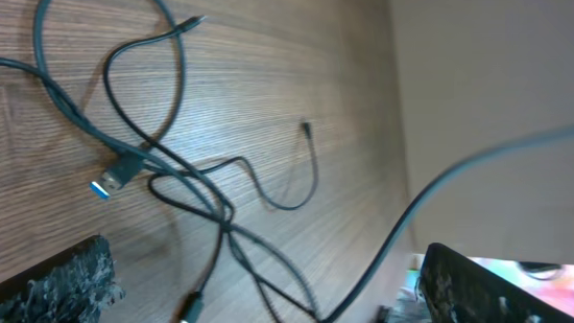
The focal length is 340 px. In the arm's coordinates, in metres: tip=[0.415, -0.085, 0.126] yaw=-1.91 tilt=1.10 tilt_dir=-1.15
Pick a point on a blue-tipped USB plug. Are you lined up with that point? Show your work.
Blue-tipped USB plug: at (110, 179)
Spot straight below the gripper: (45, 229)
Gap right in the picture ~ 0.026 m
Gap up in the picture ~ 0.027 m
Picture right, in the arm's axes = (cos(yaw), sin(yaw)) = (cos(-1.91), sin(-1.91)) = (-0.333, -0.943)
Picture up, in the arm's axes = (-sin(yaw), cos(yaw)) = (0.943, -0.333)
Move = gap right * picture right + gap up * picture up = 0.026 * (-0.333, -0.943) + 0.027 * (0.943, -0.333) = (0.017, -0.034) m
Target = tip + move = (0.415, -0.085) + (0.017, -0.034) = (0.432, -0.119) m
Length of the move = sqrt(0.017**2 + (-0.034)**2) = 0.038 m
Lined up (within 0.02 m)? 0.038 >= 0.02, so no
